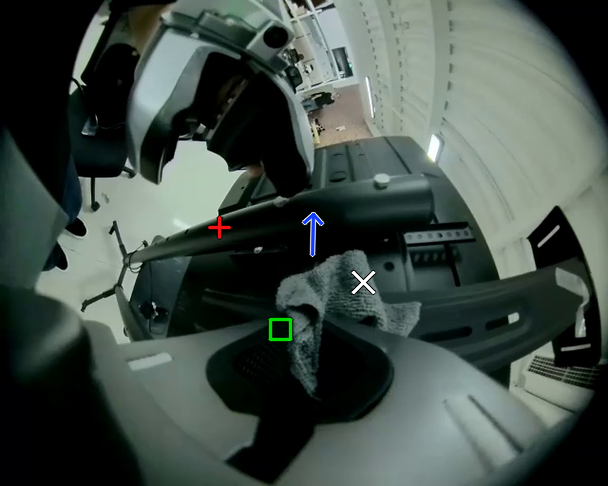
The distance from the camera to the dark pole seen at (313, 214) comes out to 0.123 metres.
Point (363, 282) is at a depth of 0.105 metres.
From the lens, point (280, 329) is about 0.081 metres away.
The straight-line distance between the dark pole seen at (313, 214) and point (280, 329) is 0.093 metres.
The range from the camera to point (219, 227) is 0.164 metres.
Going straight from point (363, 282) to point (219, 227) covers 0.171 metres.
